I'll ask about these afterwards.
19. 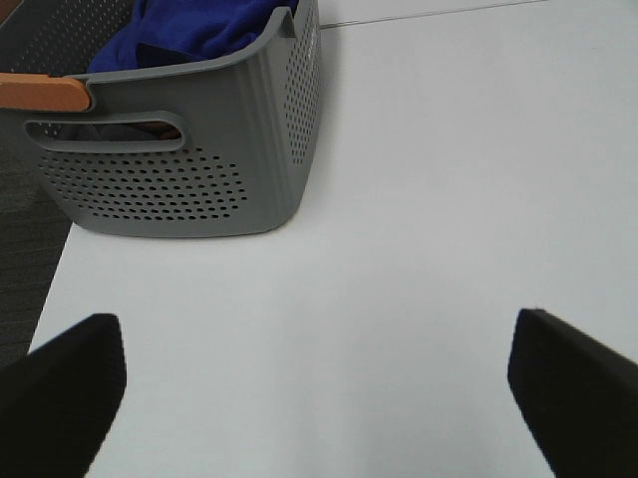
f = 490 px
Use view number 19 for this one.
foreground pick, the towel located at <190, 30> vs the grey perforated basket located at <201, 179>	the grey perforated basket
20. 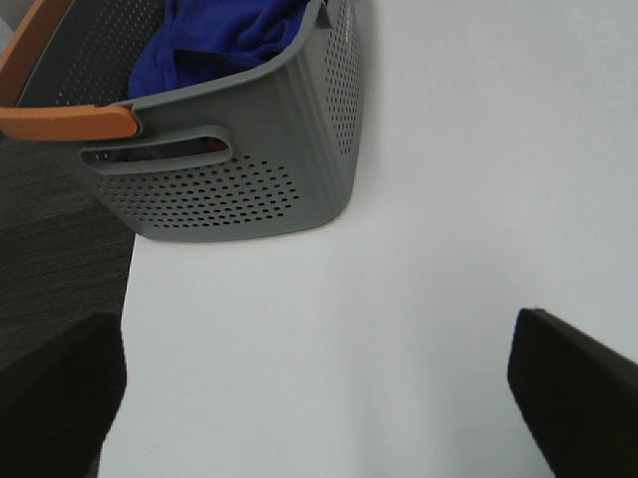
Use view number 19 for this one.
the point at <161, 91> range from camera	0.32 meters
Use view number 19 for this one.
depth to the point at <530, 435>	0.33 meters
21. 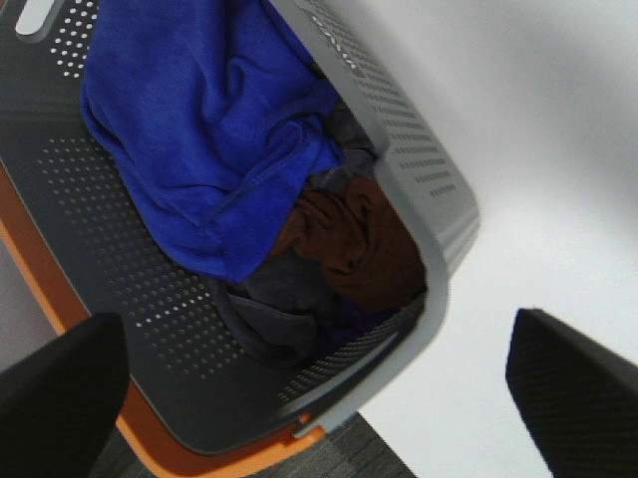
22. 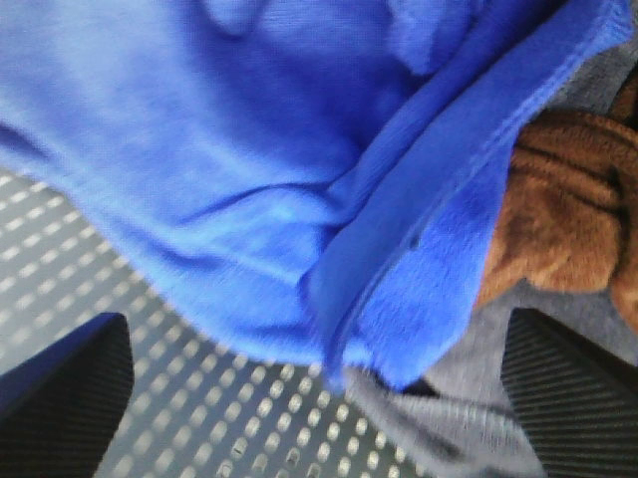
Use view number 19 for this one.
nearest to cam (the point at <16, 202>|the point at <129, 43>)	the point at <129, 43>
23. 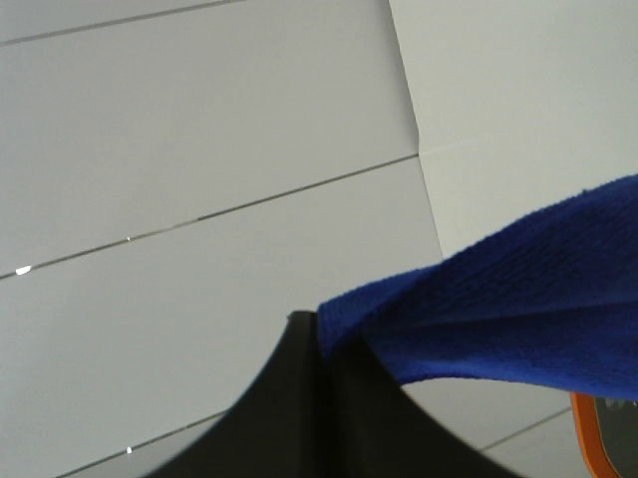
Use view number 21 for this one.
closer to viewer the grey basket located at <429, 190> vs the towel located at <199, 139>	the grey basket
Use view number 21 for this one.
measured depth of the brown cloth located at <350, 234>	0.40 meters
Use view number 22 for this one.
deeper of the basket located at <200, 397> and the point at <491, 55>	the basket located at <200, 397>
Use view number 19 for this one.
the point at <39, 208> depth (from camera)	1.48 meters
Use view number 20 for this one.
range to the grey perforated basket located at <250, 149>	0.36 meters
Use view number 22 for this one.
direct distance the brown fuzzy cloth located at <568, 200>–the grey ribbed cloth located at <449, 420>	0.10 meters
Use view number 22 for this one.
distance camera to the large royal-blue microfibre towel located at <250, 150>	0.18 meters
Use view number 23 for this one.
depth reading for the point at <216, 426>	0.07 meters
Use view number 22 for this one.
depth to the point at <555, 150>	0.16 meters
